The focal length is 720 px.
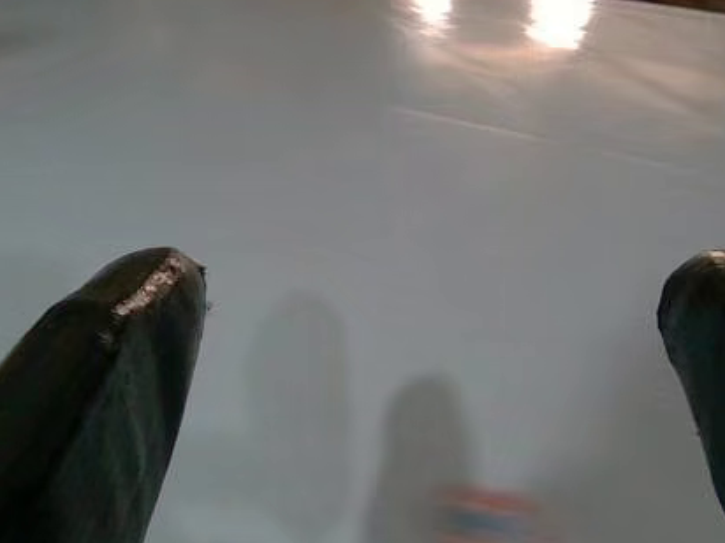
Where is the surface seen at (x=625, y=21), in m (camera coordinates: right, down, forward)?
(0.285, -0.271, 0.752)

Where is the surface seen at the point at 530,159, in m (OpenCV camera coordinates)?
(0.097, -0.065, 0.405)

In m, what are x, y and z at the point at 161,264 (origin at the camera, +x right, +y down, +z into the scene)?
(-0.025, -0.001, 0.091)

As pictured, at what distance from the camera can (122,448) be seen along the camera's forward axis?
74 millimetres

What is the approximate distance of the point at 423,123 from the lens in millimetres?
432

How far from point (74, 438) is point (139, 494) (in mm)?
20

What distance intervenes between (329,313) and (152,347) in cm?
17.7

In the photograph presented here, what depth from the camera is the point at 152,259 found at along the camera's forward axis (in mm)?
93

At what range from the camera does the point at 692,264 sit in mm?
97

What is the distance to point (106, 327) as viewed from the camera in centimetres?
7.4

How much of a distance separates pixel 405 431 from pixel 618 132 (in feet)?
1.021

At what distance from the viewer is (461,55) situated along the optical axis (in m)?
0.566

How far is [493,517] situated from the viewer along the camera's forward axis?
195mm

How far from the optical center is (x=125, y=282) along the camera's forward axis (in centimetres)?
8.4

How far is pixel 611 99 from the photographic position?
0.507 meters
